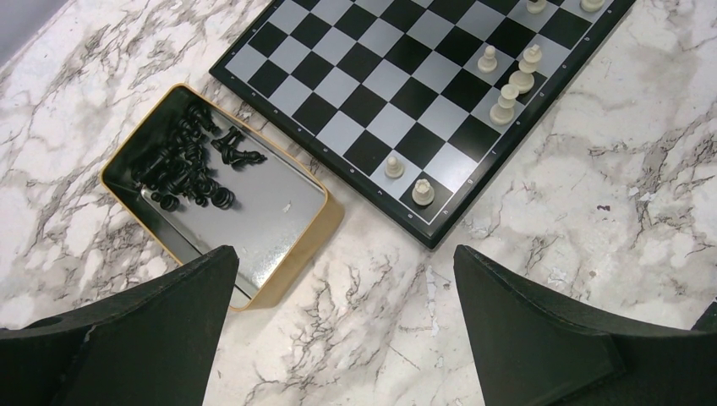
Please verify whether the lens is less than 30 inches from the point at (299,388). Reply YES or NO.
YES
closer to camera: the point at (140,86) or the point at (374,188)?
the point at (374,188)
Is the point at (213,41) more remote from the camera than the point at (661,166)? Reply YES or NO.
YES
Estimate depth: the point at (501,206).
approximately 11.8 inches
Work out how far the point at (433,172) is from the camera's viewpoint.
approximately 11.8 inches
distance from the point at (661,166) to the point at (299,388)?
approximately 13.3 inches
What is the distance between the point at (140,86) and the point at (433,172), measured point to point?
approximately 13.2 inches
